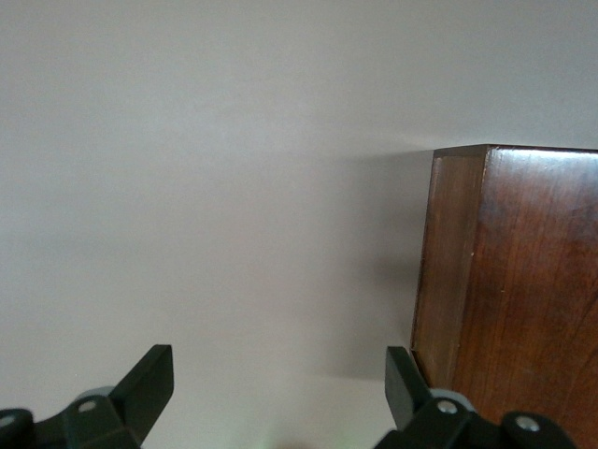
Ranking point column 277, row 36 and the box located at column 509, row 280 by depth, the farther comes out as point column 277, row 36.
